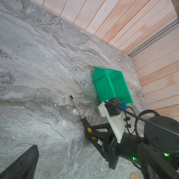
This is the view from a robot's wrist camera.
> Does the hand's line of travel pass the bin located at (104, 86) at a distance of 5 centimetres or less?
no
> With 40 centimetres more along my pointing direction, would I still be short of the bin located at (104, 86)?
no
